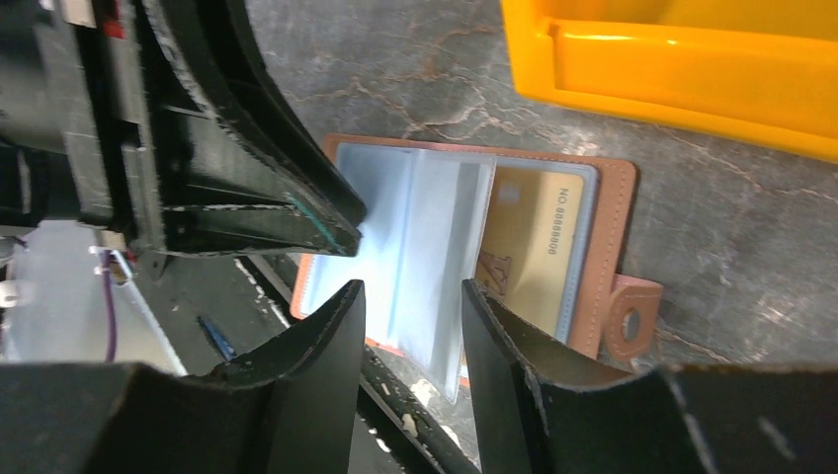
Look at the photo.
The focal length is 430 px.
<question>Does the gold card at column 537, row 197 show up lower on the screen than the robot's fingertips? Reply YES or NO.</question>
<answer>NO.</answer>
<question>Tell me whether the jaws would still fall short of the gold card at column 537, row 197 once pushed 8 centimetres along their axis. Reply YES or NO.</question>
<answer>NO</answer>
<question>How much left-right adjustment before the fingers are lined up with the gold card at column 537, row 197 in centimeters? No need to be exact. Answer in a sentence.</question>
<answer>Seen from the wrist camera, the gold card at column 537, row 197 is offset from the fingertips by 5 centimetres to the right.</answer>
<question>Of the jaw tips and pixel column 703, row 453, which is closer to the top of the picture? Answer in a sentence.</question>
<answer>The jaw tips are nearer the top of the picture than pixel column 703, row 453.</answer>
